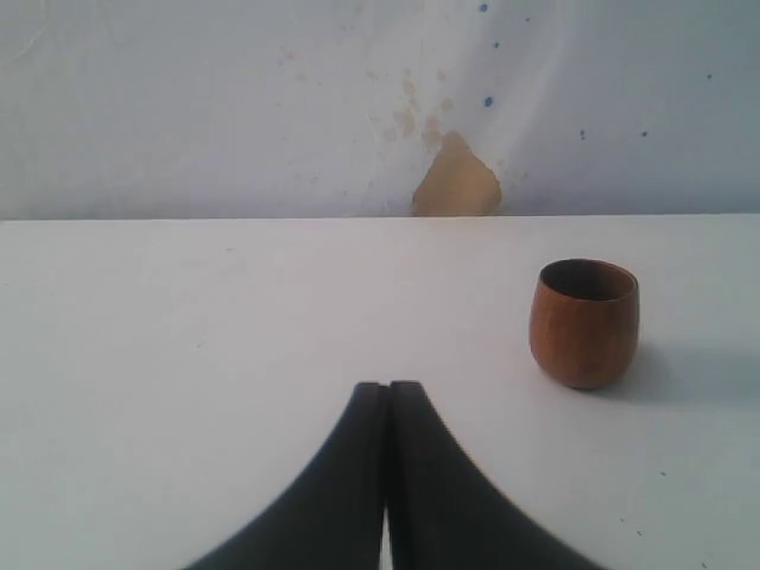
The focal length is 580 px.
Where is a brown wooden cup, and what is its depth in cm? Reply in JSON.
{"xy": [582, 321], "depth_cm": 37.3}
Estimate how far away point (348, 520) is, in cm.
6.9
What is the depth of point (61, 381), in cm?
43.2
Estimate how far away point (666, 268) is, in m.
0.570
